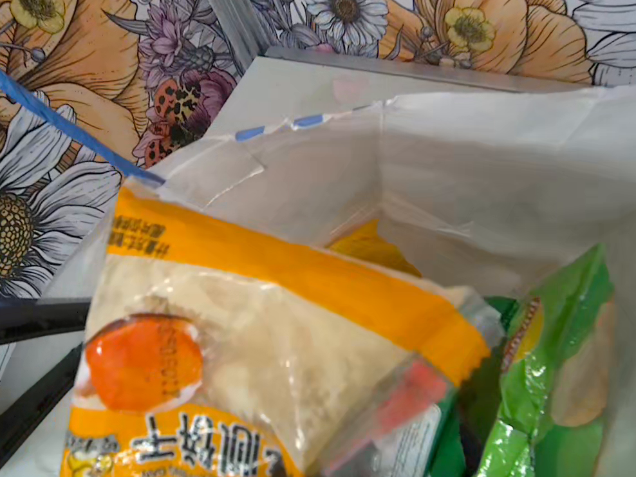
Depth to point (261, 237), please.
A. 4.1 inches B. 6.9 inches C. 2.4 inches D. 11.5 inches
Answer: A
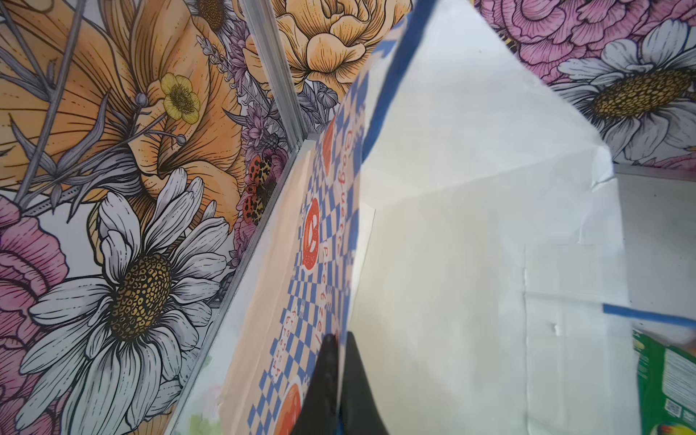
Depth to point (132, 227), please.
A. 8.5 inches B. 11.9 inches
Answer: B
